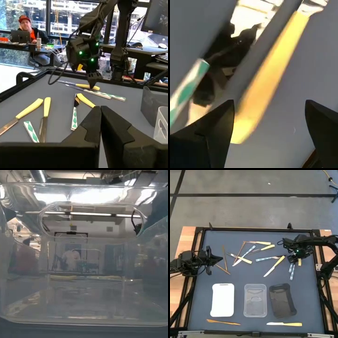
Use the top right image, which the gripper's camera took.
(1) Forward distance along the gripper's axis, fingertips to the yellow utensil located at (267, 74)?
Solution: 15 millimeters along the approach axis.
